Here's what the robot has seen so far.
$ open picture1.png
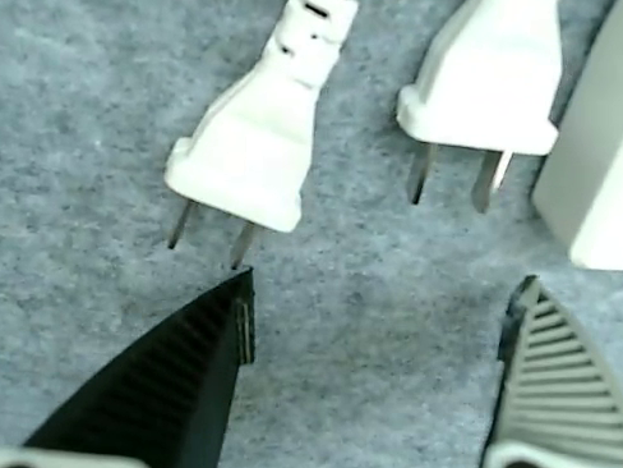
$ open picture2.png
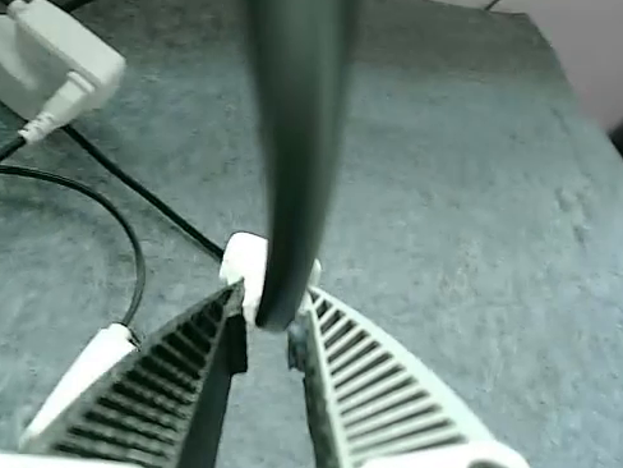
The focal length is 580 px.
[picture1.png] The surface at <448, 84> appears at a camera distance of 9 cm.
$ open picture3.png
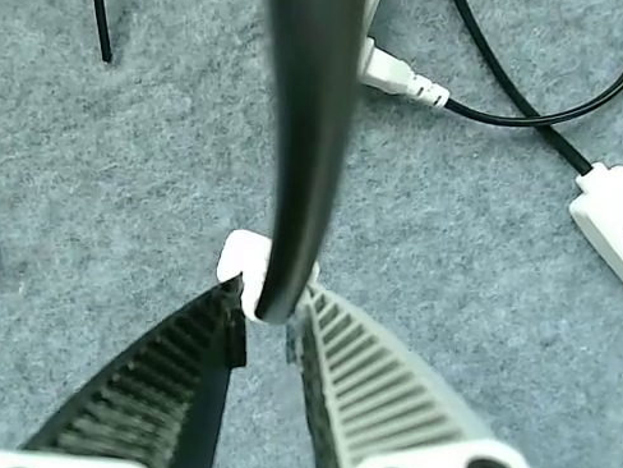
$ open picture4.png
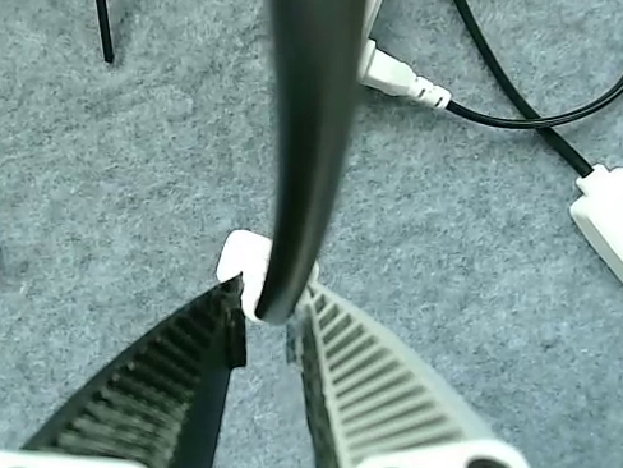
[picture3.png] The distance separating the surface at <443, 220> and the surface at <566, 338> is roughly 7 cm.
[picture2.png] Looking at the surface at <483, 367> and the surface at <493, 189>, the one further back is the surface at <493, 189>.
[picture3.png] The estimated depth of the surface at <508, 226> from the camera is 23 cm.
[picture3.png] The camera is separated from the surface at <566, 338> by 25 cm.
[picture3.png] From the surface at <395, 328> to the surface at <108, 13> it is 17 cm.
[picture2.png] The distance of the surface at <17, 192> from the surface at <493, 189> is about 33 cm.
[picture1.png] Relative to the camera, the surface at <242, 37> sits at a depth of 9 cm.
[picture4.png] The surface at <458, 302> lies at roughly 24 cm from the camera.
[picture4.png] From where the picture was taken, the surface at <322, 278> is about 23 cm away.
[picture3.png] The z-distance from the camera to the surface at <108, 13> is 21 cm.
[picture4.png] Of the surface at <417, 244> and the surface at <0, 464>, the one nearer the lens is the surface at <0, 464>.
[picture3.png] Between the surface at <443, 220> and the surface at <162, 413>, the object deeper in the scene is the surface at <443, 220>.
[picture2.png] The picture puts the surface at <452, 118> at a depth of 48 cm.
